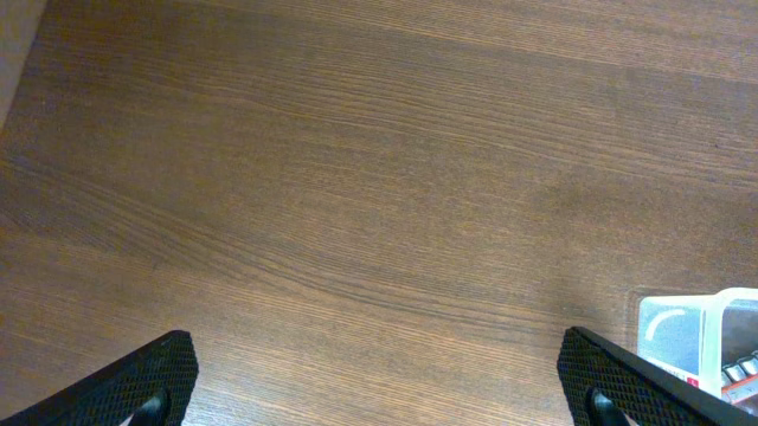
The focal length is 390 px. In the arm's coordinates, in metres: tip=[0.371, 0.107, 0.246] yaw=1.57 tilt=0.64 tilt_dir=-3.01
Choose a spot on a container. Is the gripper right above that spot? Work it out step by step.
Container: at (706, 326)
Where the gripper would land: (405, 302)
Gap right in the image ≈ 0.188 m
Gap up in the image ≈ -0.007 m
Image right, in the arm's axes = (cos(yaw), sin(yaw)) = (cos(1.57), sin(1.57)) = (0.001, 1.000)
Image up, in the arm's axes = (-sin(yaw), cos(yaw)) = (-1.000, 0.001)
Move = gap right × image right + gap up × image up = 0.188 × (0.001, 1.000) + (-0.007) × (-1.000, 0.001) = (0.007, 0.188) m
New position = tip + move = (0.371, 0.107) + (0.007, 0.188) = (0.378, 0.295) m
Length of the move = √(0.007² + 0.188²) = 0.188 m
Lined up (within 0.02 m)? 0.188 ≥ 0.02, so no
